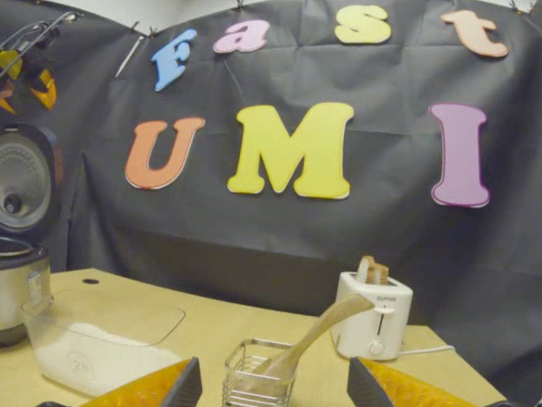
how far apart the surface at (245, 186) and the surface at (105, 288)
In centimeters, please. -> Roughly 55.6cm.
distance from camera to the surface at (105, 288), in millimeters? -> Roughly 776mm.
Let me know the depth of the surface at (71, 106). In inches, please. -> Roughly 41.3in.
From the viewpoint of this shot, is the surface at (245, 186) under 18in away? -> No.
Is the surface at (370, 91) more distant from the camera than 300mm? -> Yes.
